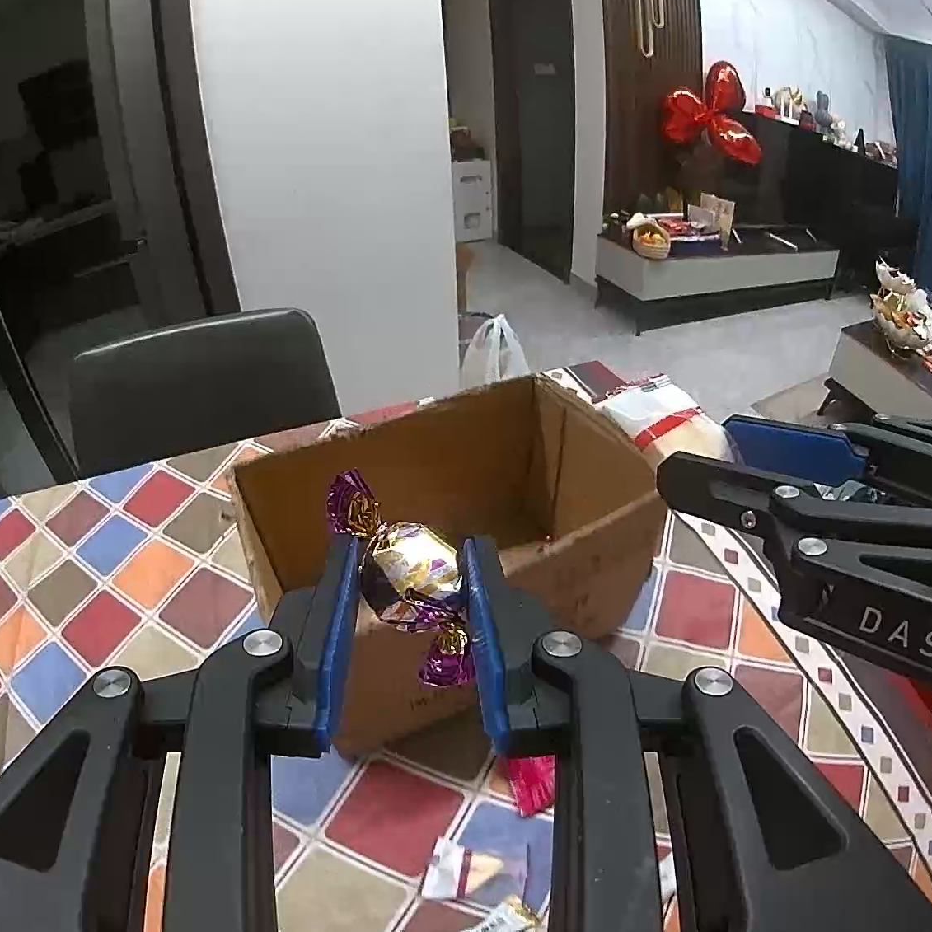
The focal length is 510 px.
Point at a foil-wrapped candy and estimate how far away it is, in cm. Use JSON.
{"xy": [414, 587], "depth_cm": 10.9}
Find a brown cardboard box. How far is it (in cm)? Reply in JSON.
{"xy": [515, 461], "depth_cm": 39.6}
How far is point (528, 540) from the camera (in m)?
0.406
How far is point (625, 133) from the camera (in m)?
1.946
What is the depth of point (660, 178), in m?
2.109
